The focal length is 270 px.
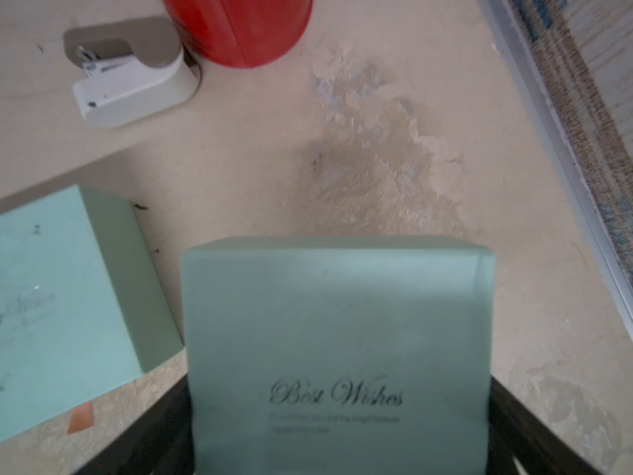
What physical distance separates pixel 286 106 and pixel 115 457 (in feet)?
0.560

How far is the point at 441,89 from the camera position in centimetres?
17.5

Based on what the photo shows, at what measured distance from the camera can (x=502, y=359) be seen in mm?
162

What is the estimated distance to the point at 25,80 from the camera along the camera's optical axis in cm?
17.9

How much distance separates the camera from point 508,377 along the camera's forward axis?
16.1 centimetres

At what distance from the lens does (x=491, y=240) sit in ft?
0.548

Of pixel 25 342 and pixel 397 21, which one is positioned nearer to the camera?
pixel 25 342

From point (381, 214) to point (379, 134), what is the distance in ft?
0.163

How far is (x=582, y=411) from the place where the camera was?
0.158 meters

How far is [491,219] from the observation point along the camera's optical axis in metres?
0.168

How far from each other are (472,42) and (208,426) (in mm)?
248

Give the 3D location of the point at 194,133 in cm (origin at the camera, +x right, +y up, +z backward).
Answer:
(-7.7, 6.1, -17.4)

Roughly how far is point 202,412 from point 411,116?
183 mm

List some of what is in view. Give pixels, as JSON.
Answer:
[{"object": "mint-green jewelry box", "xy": [337, 321]}]

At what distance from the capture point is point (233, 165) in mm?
173

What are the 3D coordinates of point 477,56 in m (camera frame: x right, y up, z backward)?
(0.112, 0.117, -0.176)
